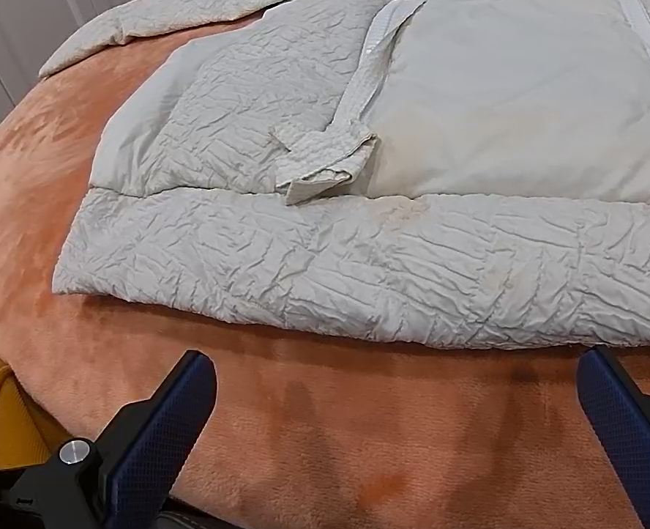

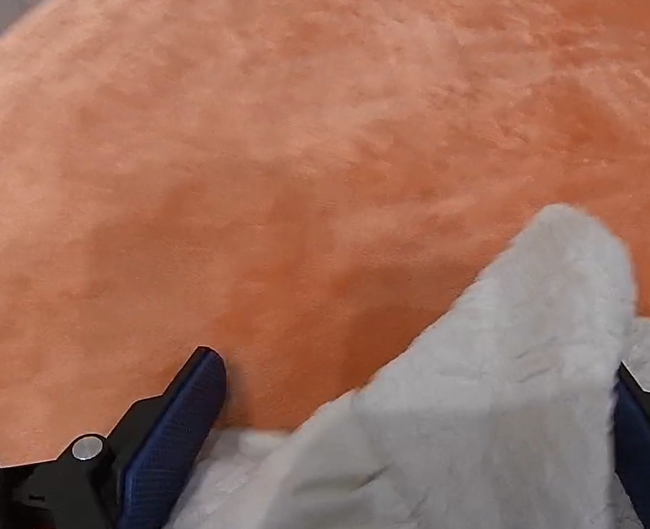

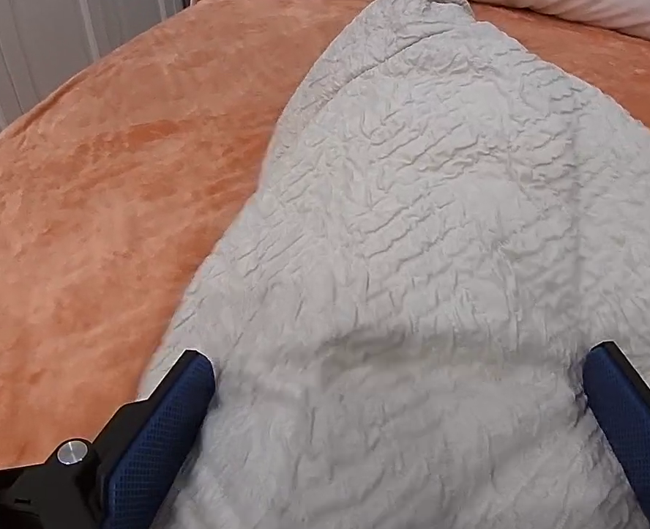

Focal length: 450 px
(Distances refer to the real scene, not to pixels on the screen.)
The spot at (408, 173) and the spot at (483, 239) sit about 0.03 metres from each other.
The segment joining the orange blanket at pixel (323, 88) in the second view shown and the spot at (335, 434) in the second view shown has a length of 0.13 metres.
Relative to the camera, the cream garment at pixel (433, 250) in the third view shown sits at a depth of 0.12 metres.
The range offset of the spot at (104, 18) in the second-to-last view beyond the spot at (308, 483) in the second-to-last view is 0.14 metres.
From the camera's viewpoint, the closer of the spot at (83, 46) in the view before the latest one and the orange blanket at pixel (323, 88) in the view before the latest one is the orange blanket at pixel (323, 88) in the view before the latest one.
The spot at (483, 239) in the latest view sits 0.12 metres from the camera.
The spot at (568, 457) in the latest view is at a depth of 0.09 metres.
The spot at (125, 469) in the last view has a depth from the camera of 0.07 metres.
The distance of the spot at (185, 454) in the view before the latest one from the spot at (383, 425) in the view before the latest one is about 0.05 metres.
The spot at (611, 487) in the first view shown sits 0.09 metres from the camera.
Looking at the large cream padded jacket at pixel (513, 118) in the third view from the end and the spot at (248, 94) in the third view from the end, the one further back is the spot at (248, 94) in the third view from the end.
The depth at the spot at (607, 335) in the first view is 0.11 metres.
